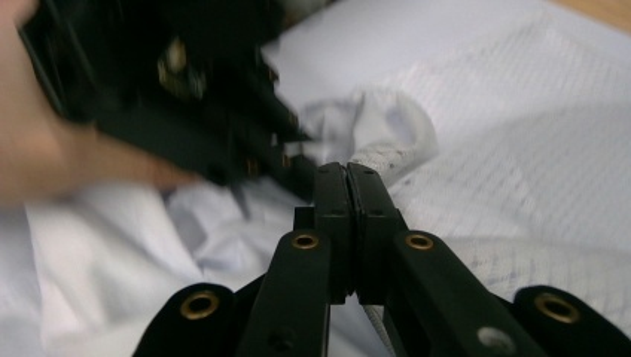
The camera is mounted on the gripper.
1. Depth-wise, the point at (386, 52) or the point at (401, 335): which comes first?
The point at (401, 335).
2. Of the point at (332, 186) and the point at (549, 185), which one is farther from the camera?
The point at (549, 185).
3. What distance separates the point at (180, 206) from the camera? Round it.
Roughly 0.22 meters.
